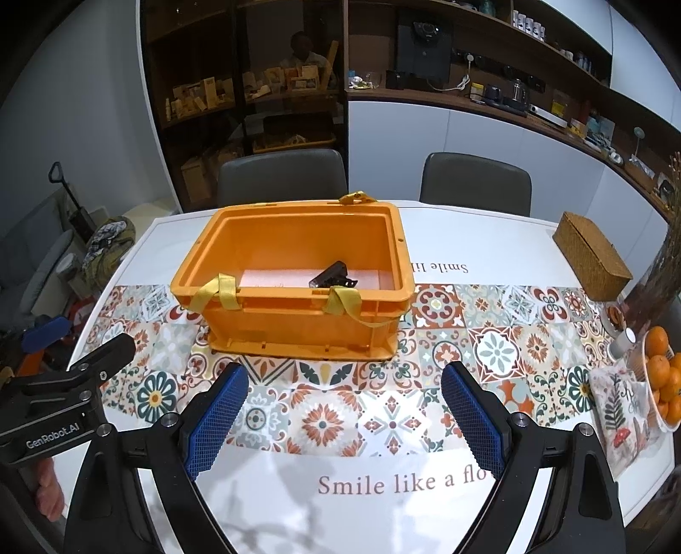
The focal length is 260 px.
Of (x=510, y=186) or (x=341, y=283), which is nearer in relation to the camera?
(x=341, y=283)

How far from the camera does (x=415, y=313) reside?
0.430 meters

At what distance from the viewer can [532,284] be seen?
18.62 inches

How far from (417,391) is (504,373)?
0.496ft

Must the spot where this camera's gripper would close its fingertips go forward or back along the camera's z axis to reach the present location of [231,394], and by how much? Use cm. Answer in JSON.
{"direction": "back", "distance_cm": 3.1}

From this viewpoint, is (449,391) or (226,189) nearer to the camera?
(449,391)

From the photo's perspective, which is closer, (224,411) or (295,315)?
(224,411)

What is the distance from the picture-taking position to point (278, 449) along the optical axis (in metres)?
0.290

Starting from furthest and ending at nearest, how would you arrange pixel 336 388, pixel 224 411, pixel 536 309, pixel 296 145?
pixel 296 145 → pixel 536 309 → pixel 336 388 → pixel 224 411

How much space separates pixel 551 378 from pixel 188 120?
166.0 cm

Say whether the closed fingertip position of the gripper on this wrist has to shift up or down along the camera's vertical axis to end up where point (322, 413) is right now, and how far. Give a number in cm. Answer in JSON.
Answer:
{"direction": "down", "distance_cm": 12.3}

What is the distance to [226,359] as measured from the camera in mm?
374

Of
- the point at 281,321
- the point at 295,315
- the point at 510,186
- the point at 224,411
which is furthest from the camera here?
the point at 510,186

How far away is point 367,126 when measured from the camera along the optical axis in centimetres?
83.4

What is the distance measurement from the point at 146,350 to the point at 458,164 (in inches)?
33.77

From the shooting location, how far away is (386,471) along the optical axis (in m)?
0.271

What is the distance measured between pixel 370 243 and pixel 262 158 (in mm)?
465

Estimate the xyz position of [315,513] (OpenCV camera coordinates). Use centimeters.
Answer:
(-3.5, 26.6, 23.5)

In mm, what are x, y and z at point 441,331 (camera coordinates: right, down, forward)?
(158, 61, 406)

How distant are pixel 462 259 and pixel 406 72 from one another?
3.327 ft

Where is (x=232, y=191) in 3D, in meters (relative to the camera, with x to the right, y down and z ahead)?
(-0.327, -0.299, 0.677)

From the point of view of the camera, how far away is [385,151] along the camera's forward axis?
0.910 m

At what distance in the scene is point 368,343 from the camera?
14.37 inches

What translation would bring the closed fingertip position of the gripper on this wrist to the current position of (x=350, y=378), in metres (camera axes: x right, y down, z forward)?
(0.008, 0.083, 0.229)

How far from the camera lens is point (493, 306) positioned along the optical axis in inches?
17.20

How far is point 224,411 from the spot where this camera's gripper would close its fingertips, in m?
0.064

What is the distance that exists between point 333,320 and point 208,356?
0.750 ft
